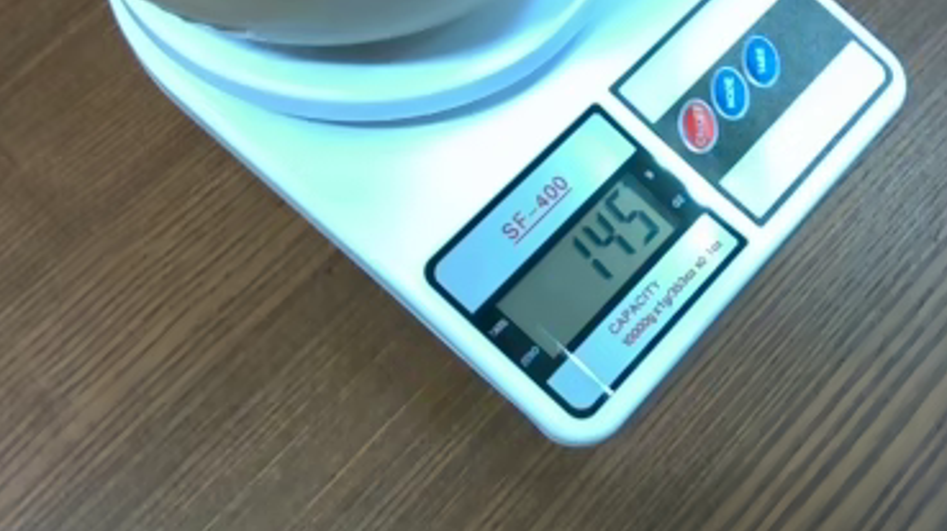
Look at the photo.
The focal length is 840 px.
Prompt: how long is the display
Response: Around 5 cm.

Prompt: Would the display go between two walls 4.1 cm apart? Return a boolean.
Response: True

